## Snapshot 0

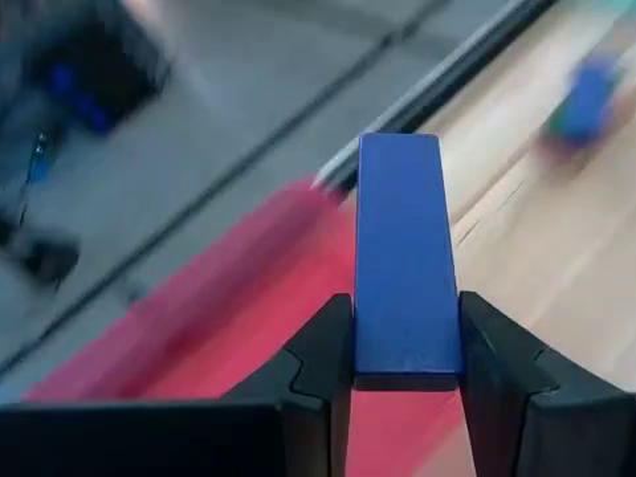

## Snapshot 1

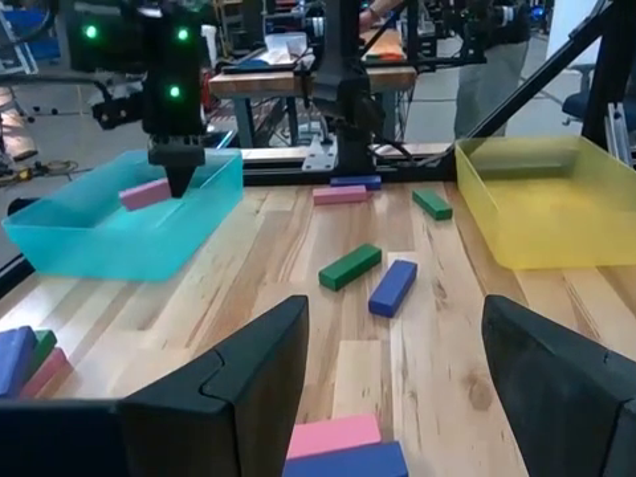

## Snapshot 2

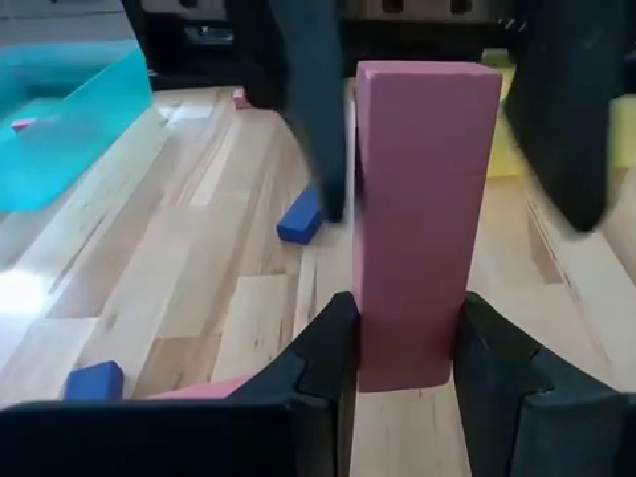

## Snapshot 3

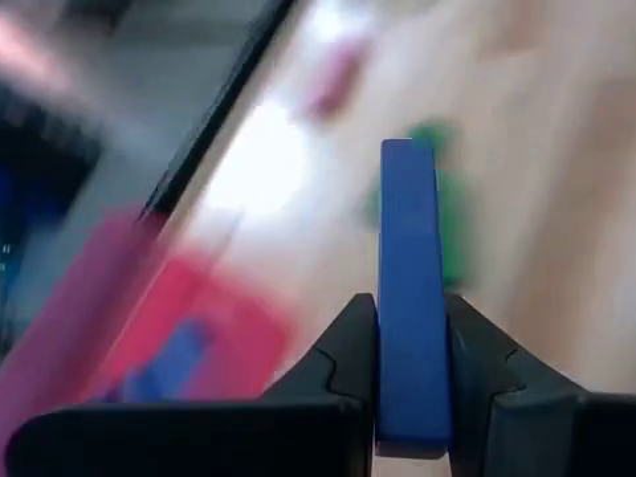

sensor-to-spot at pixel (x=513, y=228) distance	9 inches.
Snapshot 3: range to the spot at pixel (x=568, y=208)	9 inches.
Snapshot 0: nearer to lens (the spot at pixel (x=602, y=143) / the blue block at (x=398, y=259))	The blue block at (x=398, y=259).
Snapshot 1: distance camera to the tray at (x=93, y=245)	18 inches.
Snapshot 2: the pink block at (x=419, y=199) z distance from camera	3 inches.
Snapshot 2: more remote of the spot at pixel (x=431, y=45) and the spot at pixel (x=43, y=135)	The spot at pixel (x=43, y=135).
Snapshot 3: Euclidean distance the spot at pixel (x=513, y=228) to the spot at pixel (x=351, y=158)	6 inches.
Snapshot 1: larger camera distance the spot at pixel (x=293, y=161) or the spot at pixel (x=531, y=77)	The spot at pixel (x=293, y=161).
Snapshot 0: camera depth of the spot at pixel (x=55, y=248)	77 inches.
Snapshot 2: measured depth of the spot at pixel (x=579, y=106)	3 inches.
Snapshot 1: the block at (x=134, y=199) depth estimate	21 inches.
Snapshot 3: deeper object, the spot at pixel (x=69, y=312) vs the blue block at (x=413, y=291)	The spot at pixel (x=69, y=312).
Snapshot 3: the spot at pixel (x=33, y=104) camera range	106 inches.
